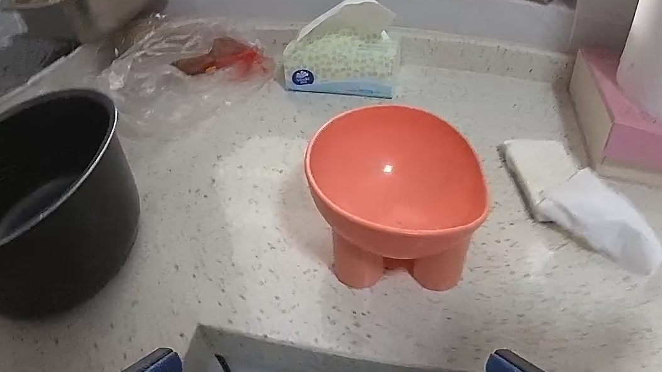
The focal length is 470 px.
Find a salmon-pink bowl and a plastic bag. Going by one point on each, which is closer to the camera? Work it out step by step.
Salmon-pink bowl: pixel (397, 182), depth ≈ 36.4 cm
Plastic bag: pixel (159, 99), depth ≈ 48.4 cm
Comparison: 36.4 < 48.4
Closer to the camera: salmon-pink bowl
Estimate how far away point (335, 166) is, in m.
0.345
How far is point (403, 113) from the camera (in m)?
0.358
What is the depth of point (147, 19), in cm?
54.7
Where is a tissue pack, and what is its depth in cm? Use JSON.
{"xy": [345, 51], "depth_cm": 50.0}
